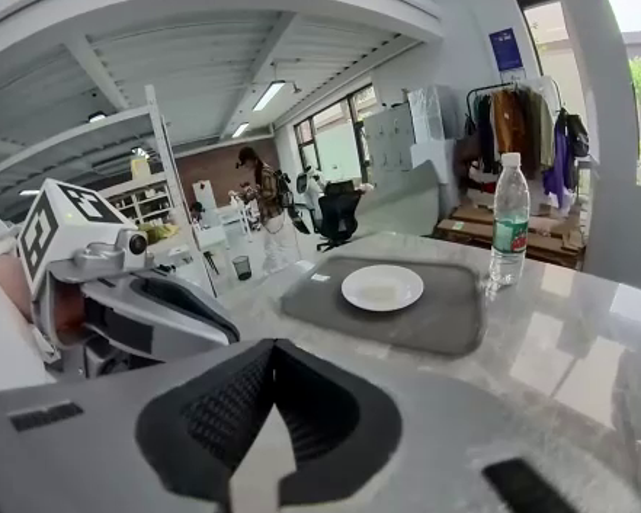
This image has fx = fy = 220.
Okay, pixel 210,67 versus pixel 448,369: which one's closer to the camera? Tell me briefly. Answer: Pixel 448,369, I think.
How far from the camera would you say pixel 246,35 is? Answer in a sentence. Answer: Pixel 246,35 sits about 160.4 cm away.
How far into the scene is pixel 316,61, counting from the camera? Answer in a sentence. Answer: The depth is 273.5 cm.
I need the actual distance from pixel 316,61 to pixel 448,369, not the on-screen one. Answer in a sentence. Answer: It's about 407.8 cm.
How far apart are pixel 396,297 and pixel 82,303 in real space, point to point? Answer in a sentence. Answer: My estimate is 43.8 cm.
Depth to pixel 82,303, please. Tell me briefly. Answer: Looks like 9.6 cm.
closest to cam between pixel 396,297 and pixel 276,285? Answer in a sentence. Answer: It's pixel 396,297.
